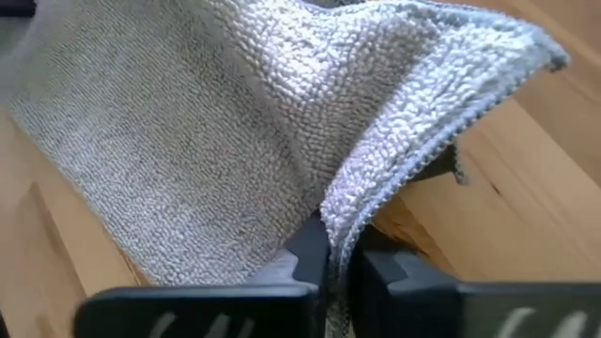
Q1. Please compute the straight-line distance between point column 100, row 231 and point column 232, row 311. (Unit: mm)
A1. Roughly 171mm

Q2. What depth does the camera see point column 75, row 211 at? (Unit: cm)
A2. Roughly 17.7cm

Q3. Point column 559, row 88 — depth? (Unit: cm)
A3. Roughly 8.4cm

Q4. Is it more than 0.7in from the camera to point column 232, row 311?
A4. Yes

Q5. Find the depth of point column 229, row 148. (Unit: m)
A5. Roughly 0.132m

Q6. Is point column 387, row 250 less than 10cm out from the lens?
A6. Yes

